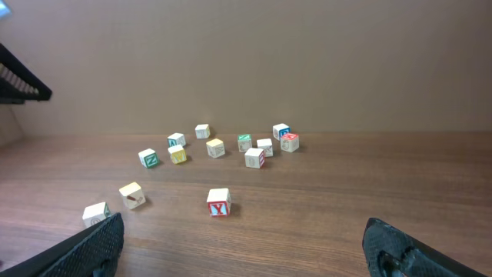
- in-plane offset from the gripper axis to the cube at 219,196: left by 4 centimeters and down by 17 centimeters
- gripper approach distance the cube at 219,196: 24 centimeters
